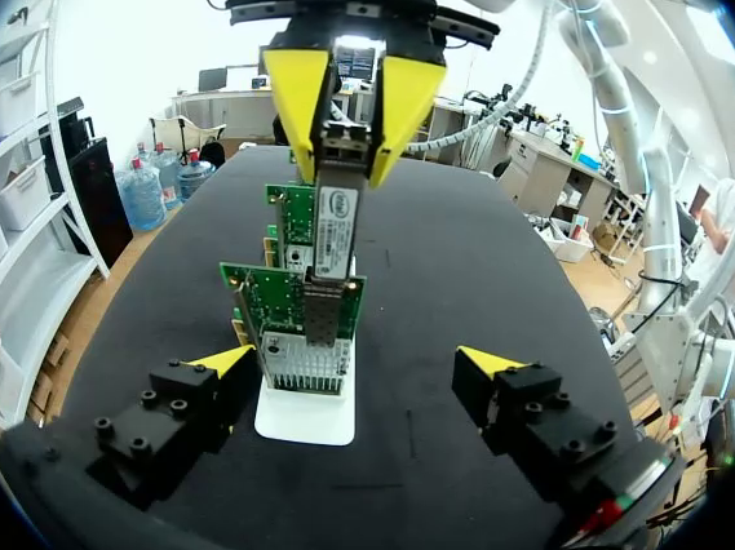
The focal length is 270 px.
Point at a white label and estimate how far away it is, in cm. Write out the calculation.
Pixel: (337, 203)
Edge pixels: (315, 231), (352, 234)
Apparent span = √((352 - 315)² + (234 - 231)²) = 37 px
Physical span ≈ 1.4 cm
Distance from the camera = focal length × physical span / apparent span = 270 × 1.4 / 37 = 10.2 cm
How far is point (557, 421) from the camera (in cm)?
4.7
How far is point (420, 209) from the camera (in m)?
0.479
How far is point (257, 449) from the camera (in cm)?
16.1
